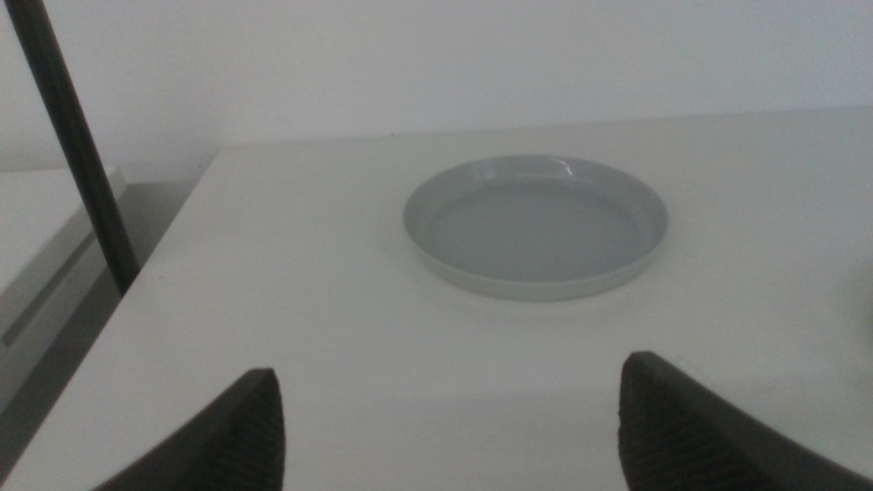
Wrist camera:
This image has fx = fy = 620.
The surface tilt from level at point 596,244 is 0 degrees.
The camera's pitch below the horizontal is 32 degrees.
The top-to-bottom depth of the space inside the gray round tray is 0.016 m.
